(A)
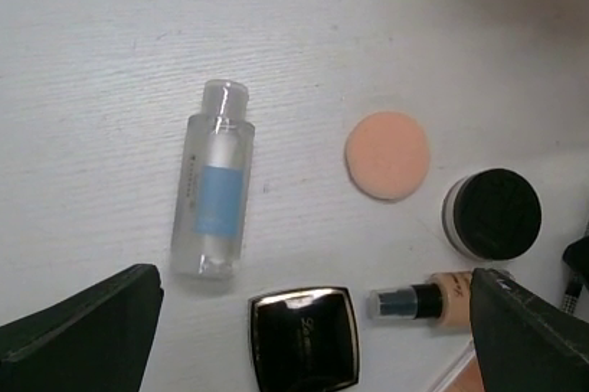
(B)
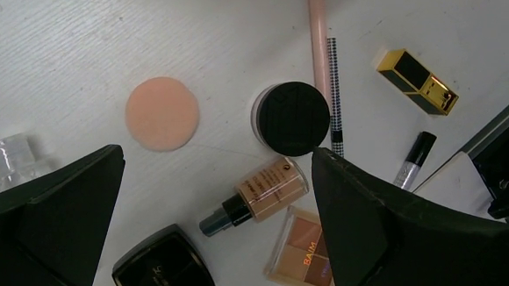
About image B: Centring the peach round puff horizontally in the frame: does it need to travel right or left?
right
